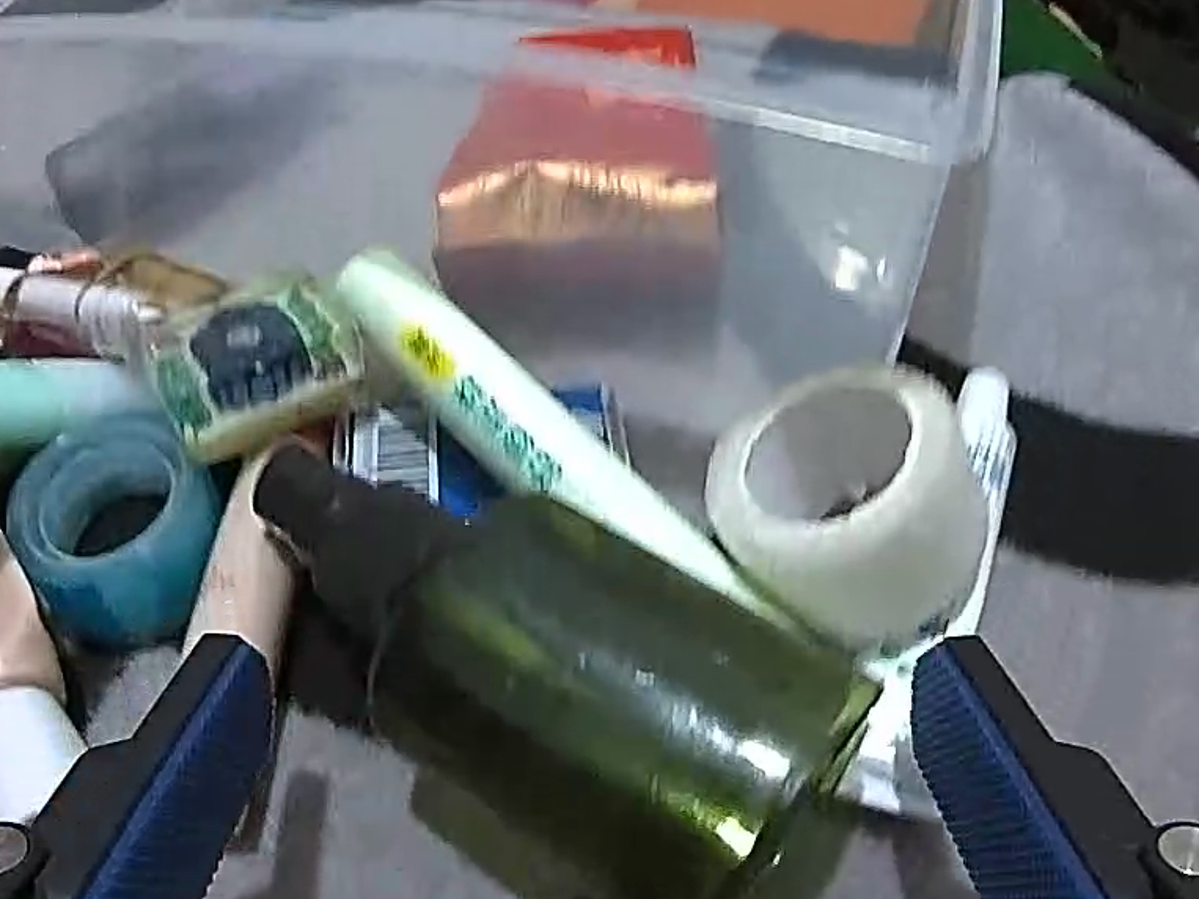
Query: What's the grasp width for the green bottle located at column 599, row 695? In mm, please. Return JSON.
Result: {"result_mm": 35}
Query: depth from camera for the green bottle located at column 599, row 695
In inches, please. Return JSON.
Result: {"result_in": 3.9}
